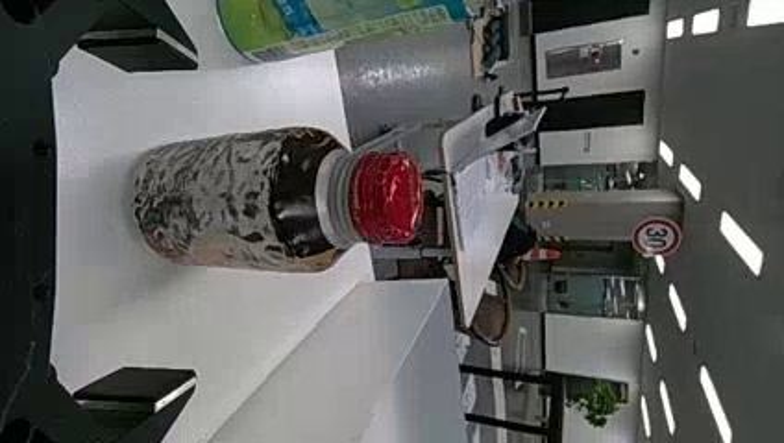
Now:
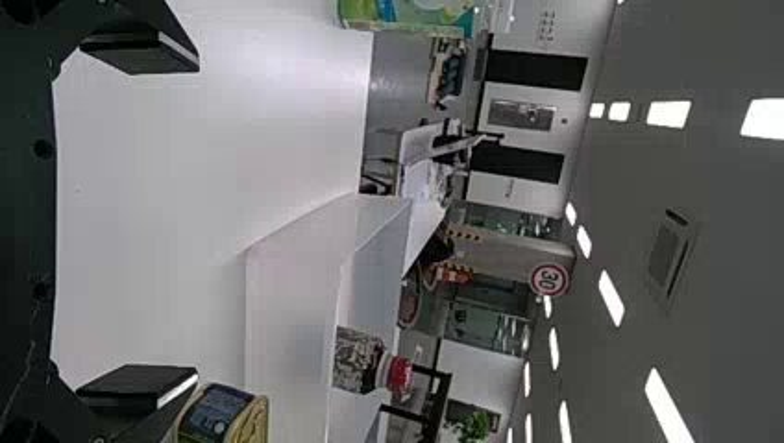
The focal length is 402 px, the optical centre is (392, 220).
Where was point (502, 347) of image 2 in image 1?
[613, 312]
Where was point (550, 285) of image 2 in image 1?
[659, 243]
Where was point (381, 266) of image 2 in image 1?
[427, 377]
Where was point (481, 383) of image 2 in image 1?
[598, 352]
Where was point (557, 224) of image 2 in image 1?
[652, 167]
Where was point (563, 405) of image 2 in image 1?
[703, 370]
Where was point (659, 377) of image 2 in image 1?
out of view
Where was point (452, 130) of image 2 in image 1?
[505, 107]
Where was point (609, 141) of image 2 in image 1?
[698, 60]
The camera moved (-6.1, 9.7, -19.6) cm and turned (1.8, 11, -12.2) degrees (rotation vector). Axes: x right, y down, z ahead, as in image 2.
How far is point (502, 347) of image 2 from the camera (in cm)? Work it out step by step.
In image 1: (613, 312)
Lens distortion: small
Without the rotation = (613, 312) rotated by (-1.8, -11, 12.2) degrees = (500, 352)
Parallax in y = 352 - 347 = 5 px, too small to triangulate
Depth ≈ 1246.8 cm
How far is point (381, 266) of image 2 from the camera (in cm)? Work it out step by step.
In image 1: (427, 377)
Lens distortion: small
Without the rotation = (427, 377) rotated by (-1.8, -11, 12.2) degrees = (314, 389)
Parallax in y = 389 - 266 = 123 px
Pixels from centre = 389 - 220 = 169 px
Depth = (focal length × move down - pixels from centre × move ahead) / parallax = (402 × 9.7 - 169 × (-19.6)) / 123 = (3899.4 - (-3312.4)) / 123 = 7211.8 / 123 = 58.6 cm
